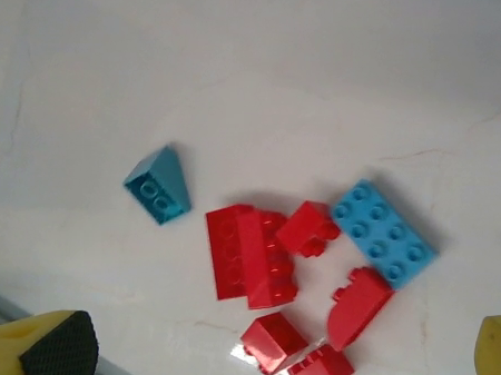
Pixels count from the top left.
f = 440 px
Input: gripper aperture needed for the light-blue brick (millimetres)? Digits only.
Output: 31
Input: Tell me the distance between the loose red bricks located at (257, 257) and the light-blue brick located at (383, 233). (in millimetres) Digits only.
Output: 83
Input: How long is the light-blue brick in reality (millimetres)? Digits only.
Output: 64
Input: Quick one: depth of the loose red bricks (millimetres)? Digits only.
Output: 287
